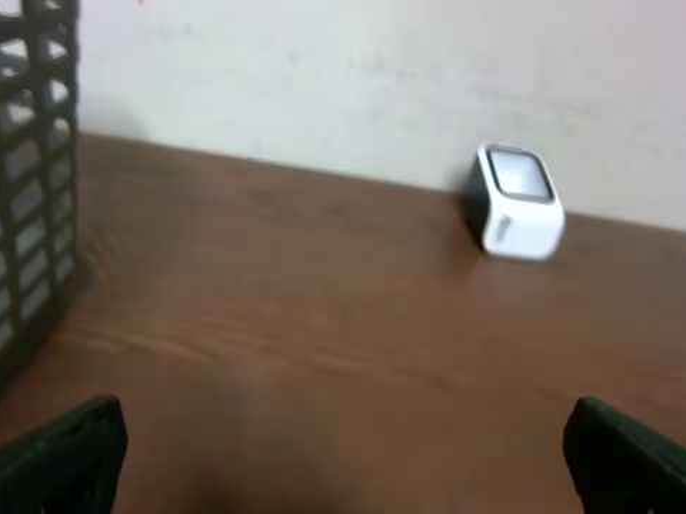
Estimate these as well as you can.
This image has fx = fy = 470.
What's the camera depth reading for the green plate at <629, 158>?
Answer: green plate not found
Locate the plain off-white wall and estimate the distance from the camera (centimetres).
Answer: <353, 72>, 56.2 cm
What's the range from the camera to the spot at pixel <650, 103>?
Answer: 59.2 cm
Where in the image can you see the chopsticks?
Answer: can't see any chopsticks
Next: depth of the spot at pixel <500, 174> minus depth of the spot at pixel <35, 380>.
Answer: 23.6 cm
